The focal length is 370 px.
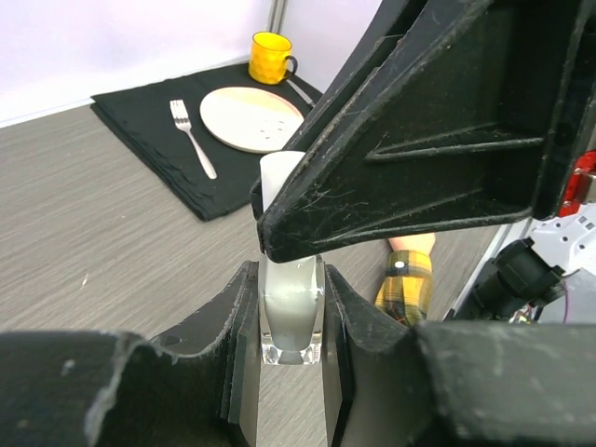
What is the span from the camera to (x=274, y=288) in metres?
0.11

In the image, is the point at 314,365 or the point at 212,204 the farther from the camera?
the point at 212,204

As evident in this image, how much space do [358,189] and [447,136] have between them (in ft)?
0.09

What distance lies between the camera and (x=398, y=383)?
0.04 meters

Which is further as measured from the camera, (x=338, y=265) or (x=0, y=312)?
(x=338, y=265)

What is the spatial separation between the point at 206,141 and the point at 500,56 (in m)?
0.62

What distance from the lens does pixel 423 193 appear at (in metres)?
0.11

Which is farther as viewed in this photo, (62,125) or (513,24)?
(62,125)

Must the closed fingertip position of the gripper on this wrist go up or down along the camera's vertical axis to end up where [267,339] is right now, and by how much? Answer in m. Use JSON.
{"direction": "down", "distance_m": 0.019}

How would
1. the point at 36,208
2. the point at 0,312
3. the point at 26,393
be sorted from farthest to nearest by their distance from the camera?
1. the point at 36,208
2. the point at 0,312
3. the point at 26,393

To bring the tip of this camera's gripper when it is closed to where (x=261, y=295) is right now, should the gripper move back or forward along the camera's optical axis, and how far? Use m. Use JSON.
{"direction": "back", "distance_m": 0.037}

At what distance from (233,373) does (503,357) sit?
0.06 meters

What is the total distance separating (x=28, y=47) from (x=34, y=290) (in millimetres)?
398

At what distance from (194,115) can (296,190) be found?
2.172 ft

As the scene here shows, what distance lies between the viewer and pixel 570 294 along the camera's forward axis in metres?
0.65

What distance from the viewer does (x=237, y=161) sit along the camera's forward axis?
644 mm

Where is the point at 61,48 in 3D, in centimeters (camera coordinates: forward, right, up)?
(60.4, -39.6, 29.5)

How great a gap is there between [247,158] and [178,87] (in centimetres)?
24.3

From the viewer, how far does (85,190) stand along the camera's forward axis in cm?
53.4

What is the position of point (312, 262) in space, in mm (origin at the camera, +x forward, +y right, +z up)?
(116, 4, -12)

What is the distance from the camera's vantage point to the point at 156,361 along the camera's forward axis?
0.136 ft

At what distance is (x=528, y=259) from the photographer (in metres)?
0.48

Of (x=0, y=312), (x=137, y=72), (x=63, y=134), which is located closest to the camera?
(x=0, y=312)

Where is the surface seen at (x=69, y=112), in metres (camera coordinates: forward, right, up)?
(0.633, -0.401, 0.198)

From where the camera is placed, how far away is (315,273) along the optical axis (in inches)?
4.50

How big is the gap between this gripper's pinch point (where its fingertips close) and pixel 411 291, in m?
0.39

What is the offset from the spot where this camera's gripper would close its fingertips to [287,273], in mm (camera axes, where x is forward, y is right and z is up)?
(-37, 0, 4)
